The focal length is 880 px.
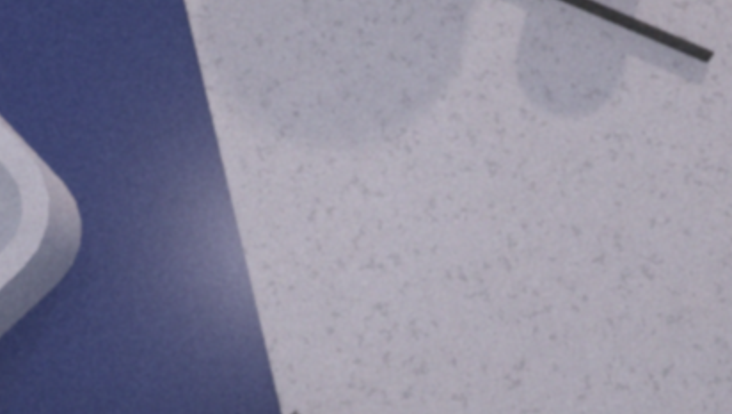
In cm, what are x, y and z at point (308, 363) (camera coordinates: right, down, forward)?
(-1.9, 5.1, 28.4)

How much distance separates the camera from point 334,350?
0.937ft

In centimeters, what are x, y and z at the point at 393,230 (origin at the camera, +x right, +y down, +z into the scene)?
(0.9, 0.8, 29.5)

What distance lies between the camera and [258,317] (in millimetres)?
286

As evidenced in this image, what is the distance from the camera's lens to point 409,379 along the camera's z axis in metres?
0.286

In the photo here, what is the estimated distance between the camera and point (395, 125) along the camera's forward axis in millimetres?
301

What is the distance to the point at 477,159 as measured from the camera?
302 millimetres

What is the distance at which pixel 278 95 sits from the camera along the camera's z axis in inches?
11.78

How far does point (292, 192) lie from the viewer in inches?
11.56

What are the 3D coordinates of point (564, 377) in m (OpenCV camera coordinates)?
(0.063, 0.055, 0.291)

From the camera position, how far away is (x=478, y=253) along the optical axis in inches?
11.66

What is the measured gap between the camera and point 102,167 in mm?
290
